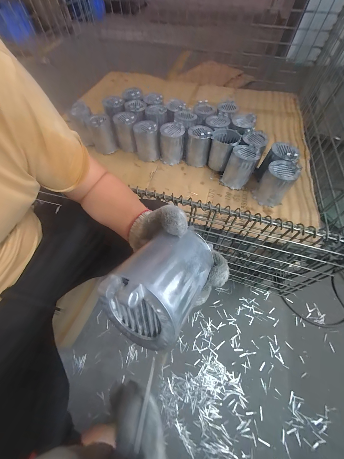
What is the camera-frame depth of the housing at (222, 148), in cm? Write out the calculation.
Edge pixels: (229, 128), (215, 171)
True span across the line of sight ~ 16.4 cm
Span in pixels = sqrt((229 - 215)**2 + (171 - 128)**2) = 45 px
Focal length ~ 180 px
Distance from the camera = focal length * true span / span in pixels = 180 * 16.4 / 45 = 65.6 cm
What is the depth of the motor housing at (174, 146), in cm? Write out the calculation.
Edge pixels: (172, 122), (172, 165)
True span across the line of sight ~ 16.6 cm
Span in pixels = 165 - 122 = 43 px
Distance from the camera = focal length * true span / span in pixels = 180 * 16.6 / 43 = 69.5 cm
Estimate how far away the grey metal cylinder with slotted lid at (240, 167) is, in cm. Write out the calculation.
Edge pixels: (251, 145), (229, 188)
True span across the line of sight ~ 16.2 cm
Span in pixels = sqrt((251 - 229)**2 + (188 - 145)**2) = 48 px
Distance from the camera = focal length * true span / span in pixels = 180 * 16.2 / 48 = 60.8 cm
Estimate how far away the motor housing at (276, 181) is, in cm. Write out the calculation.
Edge pixels: (289, 161), (262, 205)
True span across the line of sight ~ 16.4 cm
Span in pixels = sqrt((289 - 262)**2 + (205 - 161)**2) = 52 px
Distance from the camera = focal length * true span / span in pixels = 180 * 16.4 / 52 = 56.8 cm
